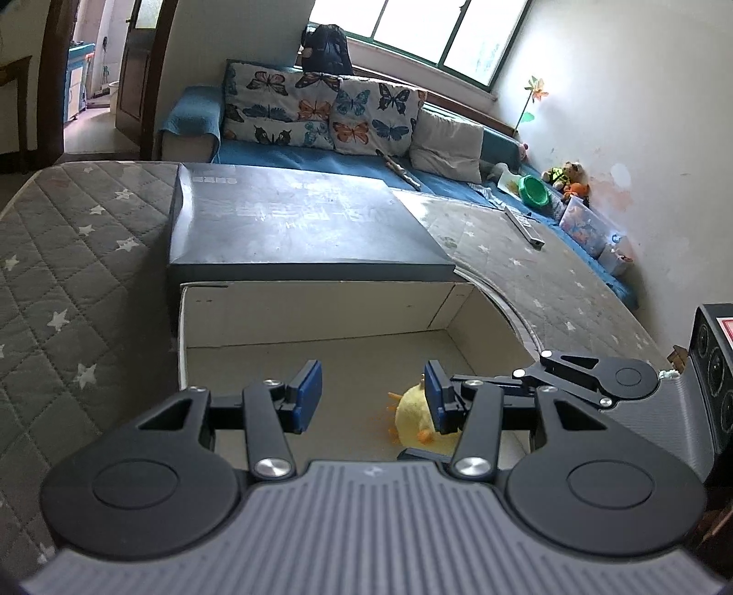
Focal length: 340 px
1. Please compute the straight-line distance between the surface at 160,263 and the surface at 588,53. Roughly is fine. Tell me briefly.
Somewhere around 3252 mm.
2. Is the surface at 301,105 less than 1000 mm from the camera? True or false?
false
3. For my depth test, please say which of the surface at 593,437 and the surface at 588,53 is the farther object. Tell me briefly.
The surface at 588,53.
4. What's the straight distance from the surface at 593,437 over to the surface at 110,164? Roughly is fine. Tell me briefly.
Around 627 mm.
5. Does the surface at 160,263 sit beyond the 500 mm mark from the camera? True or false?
false
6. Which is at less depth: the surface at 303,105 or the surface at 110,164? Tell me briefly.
The surface at 110,164 is the nearer one.
